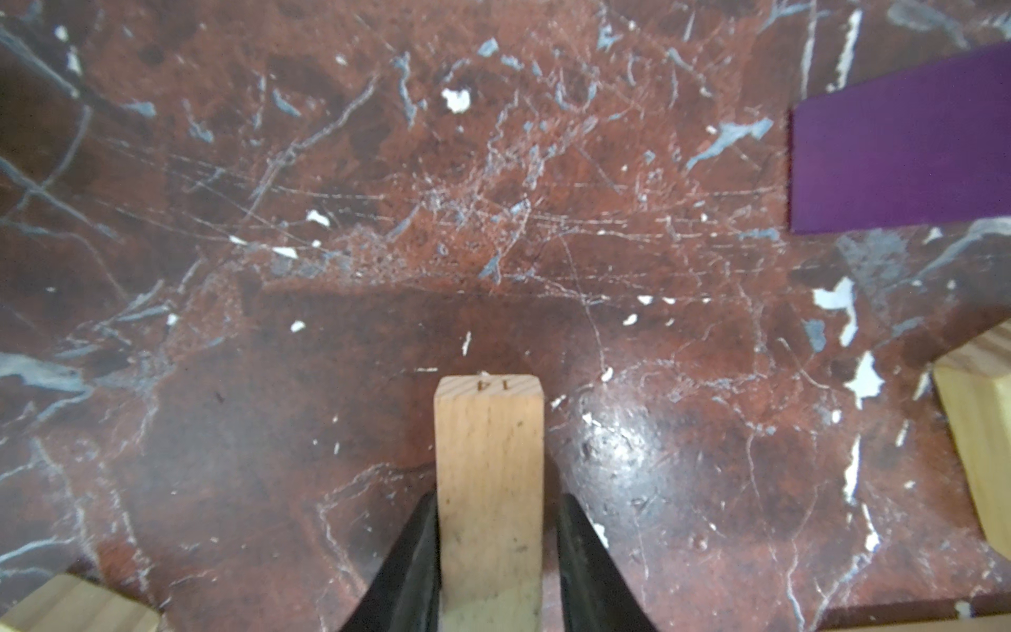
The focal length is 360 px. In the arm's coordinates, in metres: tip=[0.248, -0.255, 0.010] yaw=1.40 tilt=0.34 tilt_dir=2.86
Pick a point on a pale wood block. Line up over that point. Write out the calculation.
Pale wood block: at (489, 409)
Going straight down, the gripper lands at: (500, 520)
Offset right in the image ≈ -0.003 m
Offset up in the image ≈ 0.033 m
Image right, in the arm's axes = (cos(yaw), sin(yaw)) = (cos(1.40), sin(1.40)) = (0.170, 0.985)
Image up, in the arm's axes = (-sin(yaw), cos(yaw)) = (-0.985, 0.170)
Move = offset right * image right + offset up * image up = -0.003 * (0.170, 0.985) + 0.033 * (-0.985, 0.170) = (-0.033, 0.003) m
Target = tip + move = (0.248, -0.255) + (-0.033, 0.003) = (0.215, -0.252) m
Distance to move = sqrt((-0.033)^2 + 0.003^2) = 0.033 m
Lined up already (within 0.02 m)? 0.033 >= 0.02, so no
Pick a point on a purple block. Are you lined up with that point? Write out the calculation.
Purple block: at (900, 143)
Going straight down, the gripper lands at: (500, 520)
Offset right in the image ≈ 0.084 m
Offset up in the image ≈ 0.086 m
Image right, in the arm's axes = (cos(yaw), sin(yaw)) = (cos(1.40), sin(1.40)) = (0.170, 0.985)
Image up, in the arm's axes = (-sin(yaw), cos(yaw)) = (-0.985, 0.170)
Move = offset right * image right + offset up * image up = 0.084 * (0.170, 0.985) + 0.086 * (-0.985, 0.170) = (-0.070, 0.097) m
Target = tip + move = (0.248, -0.255) + (-0.070, 0.097) = (0.178, -0.158) m
Distance to move = sqrt((-0.070)^2 + 0.097^2) = 0.120 m
Lined up (within 0.02 m)? 0.120 >= 0.02, so no
